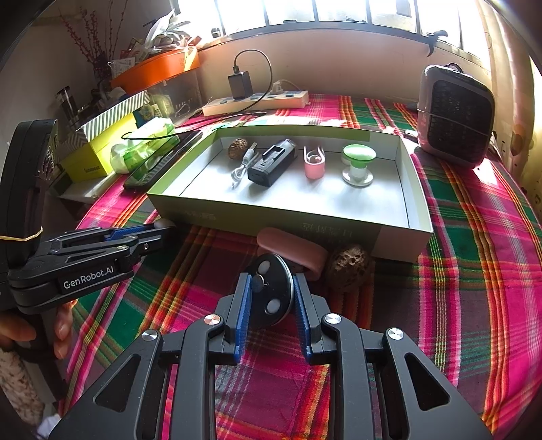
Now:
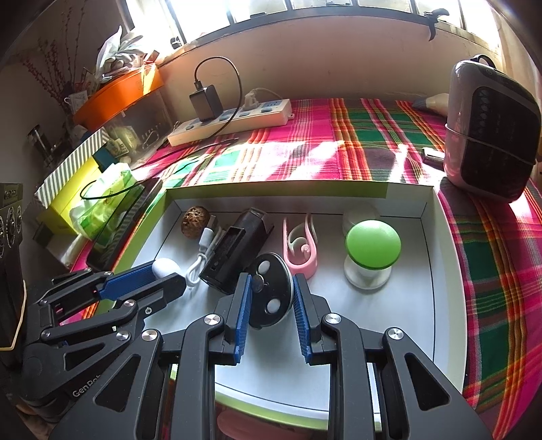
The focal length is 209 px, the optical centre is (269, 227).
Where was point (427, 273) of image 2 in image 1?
[398, 185]
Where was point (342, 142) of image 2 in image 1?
[345, 121]
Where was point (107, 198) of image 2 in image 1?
[150, 140]
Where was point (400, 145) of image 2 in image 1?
[388, 127]
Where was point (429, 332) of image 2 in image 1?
[403, 216]
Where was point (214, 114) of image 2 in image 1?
[246, 95]
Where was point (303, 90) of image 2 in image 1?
[318, 87]
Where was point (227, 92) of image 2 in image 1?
[257, 79]
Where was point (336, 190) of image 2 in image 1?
[338, 134]
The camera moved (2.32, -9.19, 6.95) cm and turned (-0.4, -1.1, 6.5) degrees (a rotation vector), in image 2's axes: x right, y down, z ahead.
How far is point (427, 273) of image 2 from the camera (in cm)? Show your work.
In image 1: (398, 185)
Lens distortion: too large to triangulate
Depth ≈ 11.1 cm
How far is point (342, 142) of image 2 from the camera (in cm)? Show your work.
In image 1: (345, 121)
Lens distortion: too large to triangulate
Depth ≈ 23.6 cm
